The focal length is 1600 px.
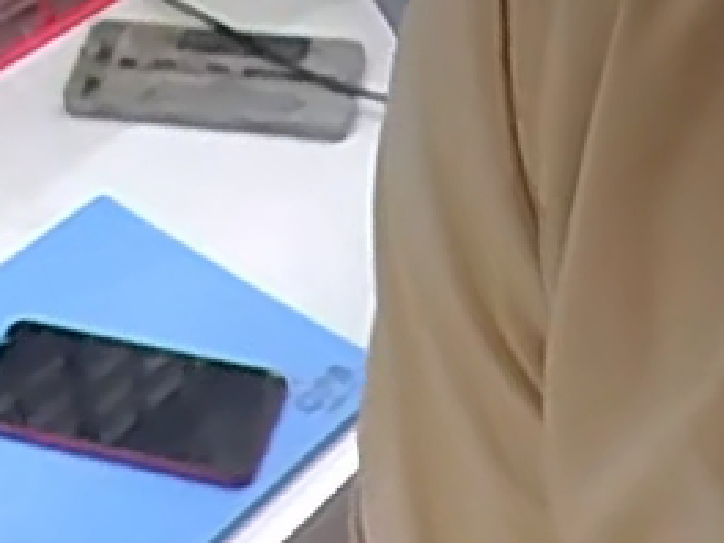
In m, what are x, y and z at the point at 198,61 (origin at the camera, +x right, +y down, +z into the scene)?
(-0.103, -0.132, 1.000)

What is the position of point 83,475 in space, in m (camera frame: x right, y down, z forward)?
(-0.136, 0.100, 0.772)

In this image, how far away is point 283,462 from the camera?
30.63 inches

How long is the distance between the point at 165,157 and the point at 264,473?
272 millimetres

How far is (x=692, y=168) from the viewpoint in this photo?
0.25 metres

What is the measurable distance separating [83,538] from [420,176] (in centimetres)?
49.1

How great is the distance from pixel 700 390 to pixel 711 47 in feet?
0.18

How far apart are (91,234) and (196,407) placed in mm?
151

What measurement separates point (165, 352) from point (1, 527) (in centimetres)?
13.3

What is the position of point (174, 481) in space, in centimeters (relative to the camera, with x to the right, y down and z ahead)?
(-9.2, 10.2, 77.2)

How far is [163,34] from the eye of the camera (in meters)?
1.01

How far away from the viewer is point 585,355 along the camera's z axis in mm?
269

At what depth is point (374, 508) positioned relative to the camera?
13.64 inches

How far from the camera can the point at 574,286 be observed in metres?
0.26

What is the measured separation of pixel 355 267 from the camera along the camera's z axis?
988 millimetres

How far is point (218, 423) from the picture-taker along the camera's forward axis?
31.26 inches

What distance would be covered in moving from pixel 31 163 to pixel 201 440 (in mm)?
247

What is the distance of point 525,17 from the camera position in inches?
10.37
